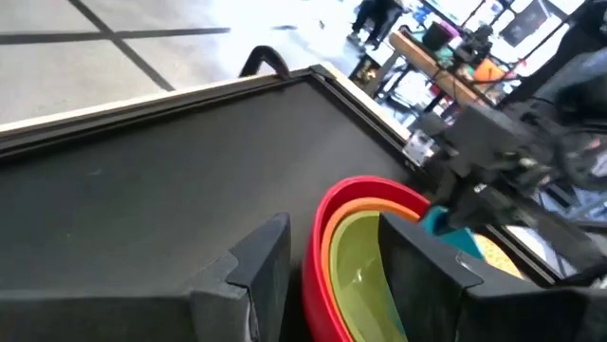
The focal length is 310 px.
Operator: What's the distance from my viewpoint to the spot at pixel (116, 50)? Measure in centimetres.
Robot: 195.8 centimetres
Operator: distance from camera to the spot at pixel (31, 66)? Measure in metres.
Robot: 1.531 metres
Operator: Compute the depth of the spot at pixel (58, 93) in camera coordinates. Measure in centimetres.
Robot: 149.9 centimetres
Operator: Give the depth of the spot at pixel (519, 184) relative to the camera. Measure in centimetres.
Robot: 26.2 centimetres
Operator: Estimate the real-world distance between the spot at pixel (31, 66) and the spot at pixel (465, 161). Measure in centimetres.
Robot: 204.3 centimetres
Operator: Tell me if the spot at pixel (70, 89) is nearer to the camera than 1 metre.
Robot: No
